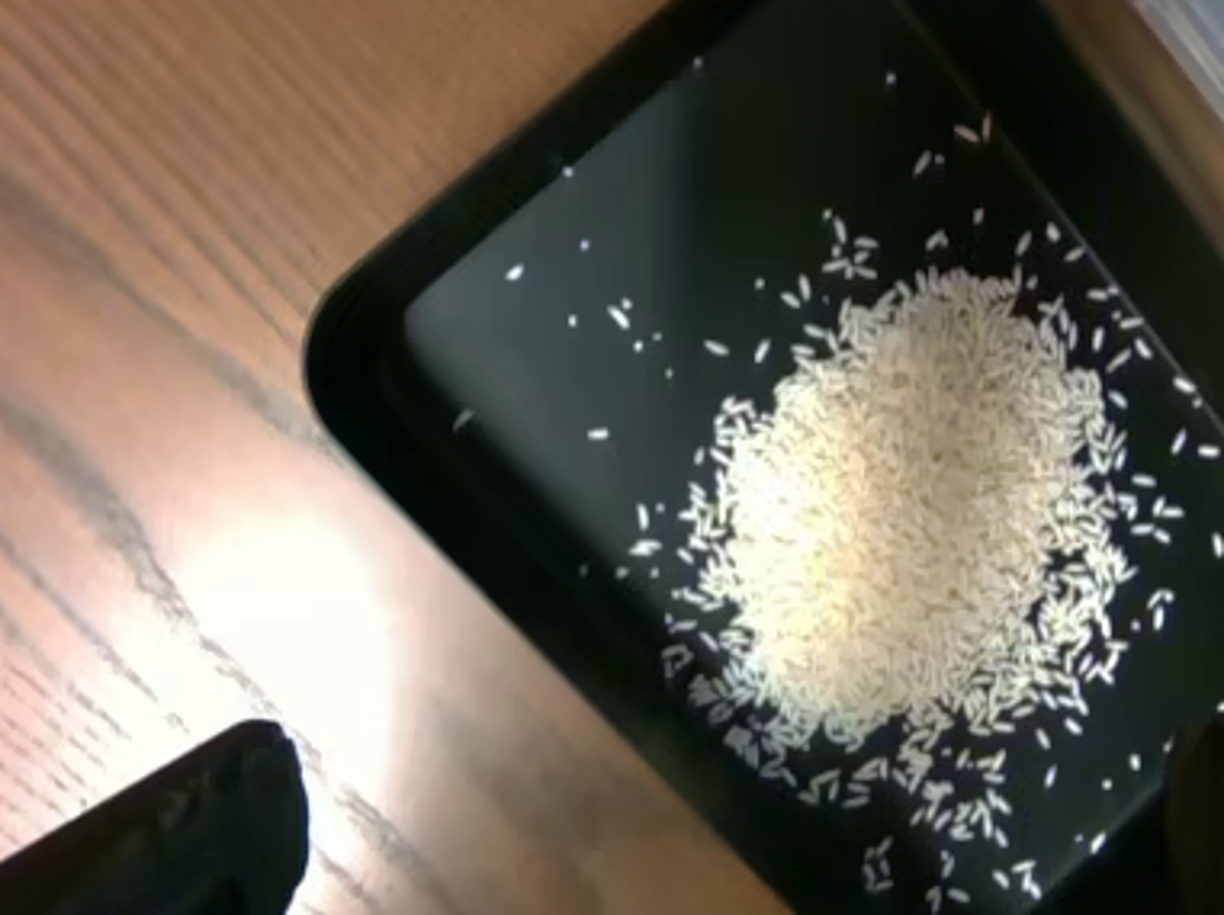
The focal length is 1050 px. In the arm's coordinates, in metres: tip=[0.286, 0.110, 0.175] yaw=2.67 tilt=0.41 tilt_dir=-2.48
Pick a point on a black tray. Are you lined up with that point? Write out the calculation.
Black tray: at (862, 30)
Going straight down, the gripper lands at: (603, 470)
Error right in the picture ≈ 0.068 m
Error up in the picture ≈ 0.115 m
Picture right, in the arm's axes = (cos(yaw), sin(yaw)) = (cos(2.67), sin(2.67)) = (-0.891, 0.454)
Picture up, in the arm's axes = (-sin(yaw), cos(yaw)) = (-0.454, -0.891)
Move = error right × picture right + error up × picture up = 0.068 × (-0.891, 0.454) + 0.115 × (-0.454, -0.891) = (-0.113, -0.072) m
New position = tip + move = (0.286, 0.110) + (-0.113, -0.072) = (0.173, 0.038) m
Length of the move = √((-0.113)² + (-0.072)²) = 0.134 m
Lined up (within 0.02 m)? 0.134 ≥ 0.02, so no
